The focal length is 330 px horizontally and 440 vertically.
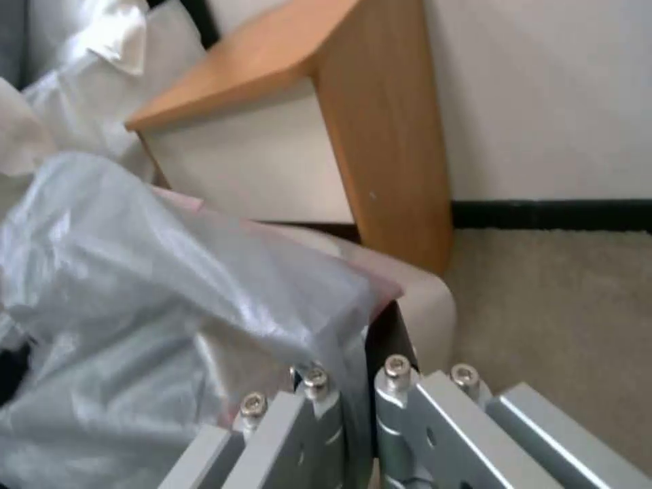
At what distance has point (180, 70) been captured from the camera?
2.301 feet

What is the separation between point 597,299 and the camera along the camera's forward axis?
1.796ft

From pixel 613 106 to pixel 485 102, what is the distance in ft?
0.603

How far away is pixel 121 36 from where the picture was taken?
1.947 ft

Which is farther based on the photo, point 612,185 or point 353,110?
point 612,185

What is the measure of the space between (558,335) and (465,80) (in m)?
0.365

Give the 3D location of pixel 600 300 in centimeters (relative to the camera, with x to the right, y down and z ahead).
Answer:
(45.3, 6.6, 54.3)

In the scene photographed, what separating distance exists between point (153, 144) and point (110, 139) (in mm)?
113

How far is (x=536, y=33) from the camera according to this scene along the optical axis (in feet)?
1.672

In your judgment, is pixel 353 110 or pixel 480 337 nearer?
pixel 353 110

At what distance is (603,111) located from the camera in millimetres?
522

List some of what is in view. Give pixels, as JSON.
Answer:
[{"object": "garbage bag", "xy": [204, 286]}]

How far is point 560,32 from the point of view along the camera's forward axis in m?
0.495

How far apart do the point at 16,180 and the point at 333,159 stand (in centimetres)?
41.1

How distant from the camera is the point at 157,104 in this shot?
1.620 ft

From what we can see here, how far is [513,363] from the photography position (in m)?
0.544

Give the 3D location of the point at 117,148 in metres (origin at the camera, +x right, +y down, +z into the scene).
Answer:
(-0.373, -0.132, 0.586)

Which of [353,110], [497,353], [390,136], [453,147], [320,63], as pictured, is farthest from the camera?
[453,147]
